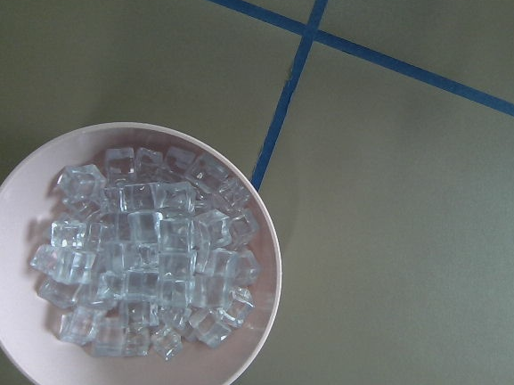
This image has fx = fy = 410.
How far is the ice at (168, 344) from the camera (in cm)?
32.8
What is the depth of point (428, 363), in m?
0.386
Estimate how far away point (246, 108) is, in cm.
36.2
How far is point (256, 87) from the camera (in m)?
0.361
